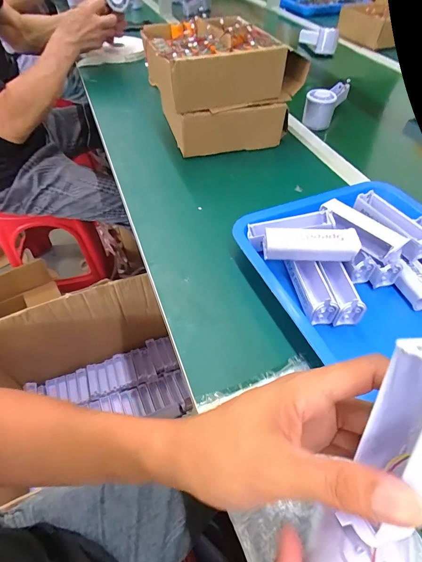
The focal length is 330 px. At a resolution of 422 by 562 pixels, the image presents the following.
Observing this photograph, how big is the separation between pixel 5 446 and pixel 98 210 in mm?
742

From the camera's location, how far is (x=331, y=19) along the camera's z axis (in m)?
1.55

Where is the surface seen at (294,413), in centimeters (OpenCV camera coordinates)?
(4.6, 7.3, 17.8)

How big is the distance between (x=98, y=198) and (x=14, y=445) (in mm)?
737

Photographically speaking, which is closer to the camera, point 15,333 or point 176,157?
point 176,157

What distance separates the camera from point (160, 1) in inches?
49.44

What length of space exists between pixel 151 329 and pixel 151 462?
2.603ft

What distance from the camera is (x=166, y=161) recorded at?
22.33 inches

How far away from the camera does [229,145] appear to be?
582 mm

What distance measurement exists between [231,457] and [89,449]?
0.12 metres

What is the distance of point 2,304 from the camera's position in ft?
3.53

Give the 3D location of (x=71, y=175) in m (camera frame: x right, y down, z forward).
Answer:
(-0.379, -0.288, 0.887)

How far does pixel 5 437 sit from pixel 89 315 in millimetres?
602

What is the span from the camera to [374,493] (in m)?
0.14

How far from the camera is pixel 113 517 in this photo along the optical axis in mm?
407

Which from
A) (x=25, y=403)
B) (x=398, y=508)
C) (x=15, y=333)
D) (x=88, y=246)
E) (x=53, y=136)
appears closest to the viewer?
(x=398, y=508)

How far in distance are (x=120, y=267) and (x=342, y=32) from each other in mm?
1218

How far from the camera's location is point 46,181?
871 mm

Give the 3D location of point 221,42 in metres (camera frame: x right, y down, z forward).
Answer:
(0.016, -0.366, 0.498)

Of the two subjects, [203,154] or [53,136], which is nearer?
[203,154]

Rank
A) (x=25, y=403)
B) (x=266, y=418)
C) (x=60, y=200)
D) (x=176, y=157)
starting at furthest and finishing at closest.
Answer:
(x=60, y=200) → (x=176, y=157) → (x=25, y=403) → (x=266, y=418)

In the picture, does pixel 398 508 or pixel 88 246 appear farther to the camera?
pixel 88 246

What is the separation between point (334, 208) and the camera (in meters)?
0.39
